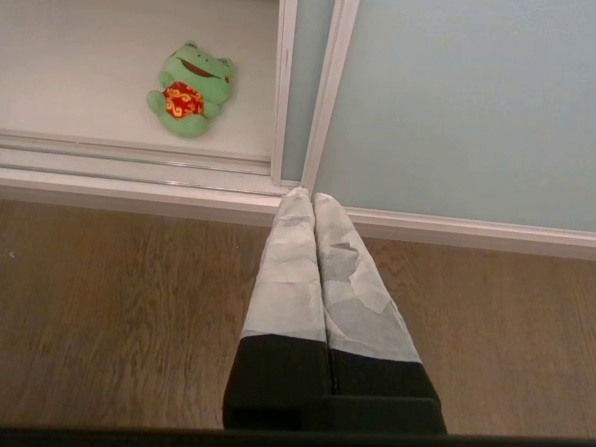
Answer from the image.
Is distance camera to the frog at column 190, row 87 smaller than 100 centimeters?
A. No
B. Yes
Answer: B.
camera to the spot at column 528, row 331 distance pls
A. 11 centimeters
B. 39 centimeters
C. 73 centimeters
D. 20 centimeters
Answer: C.
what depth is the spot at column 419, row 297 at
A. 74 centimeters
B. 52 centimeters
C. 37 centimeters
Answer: A.
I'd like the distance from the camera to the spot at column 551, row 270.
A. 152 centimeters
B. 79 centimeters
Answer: B.
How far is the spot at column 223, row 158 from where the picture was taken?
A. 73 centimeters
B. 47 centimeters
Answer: A.
